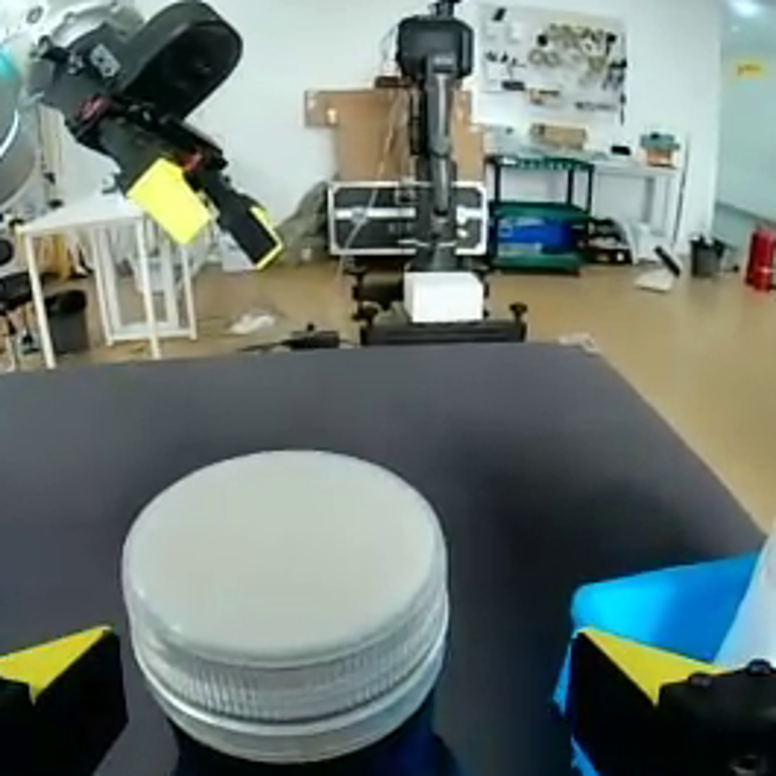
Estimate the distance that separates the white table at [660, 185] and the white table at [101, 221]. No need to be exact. about 393 cm
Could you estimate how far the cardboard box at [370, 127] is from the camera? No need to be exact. about 363 cm
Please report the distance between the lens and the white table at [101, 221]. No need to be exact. about 190 cm
